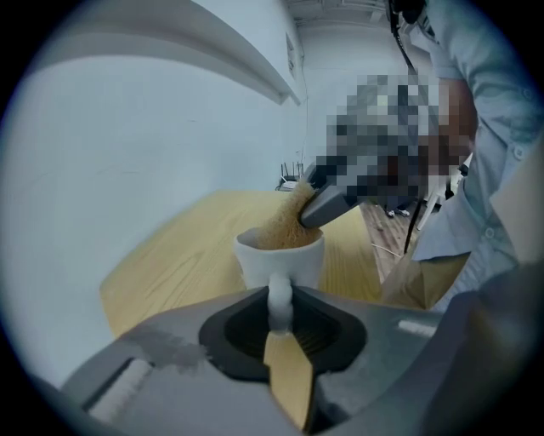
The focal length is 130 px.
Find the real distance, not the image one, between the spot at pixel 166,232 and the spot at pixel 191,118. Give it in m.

About 0.440 m

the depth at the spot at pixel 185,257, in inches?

About 9.3 in

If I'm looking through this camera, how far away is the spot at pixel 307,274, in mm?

About 114 mm

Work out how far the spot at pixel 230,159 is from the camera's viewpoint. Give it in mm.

About 672 mm

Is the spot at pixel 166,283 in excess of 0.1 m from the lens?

Yes

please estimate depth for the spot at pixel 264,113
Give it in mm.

About 917 mm

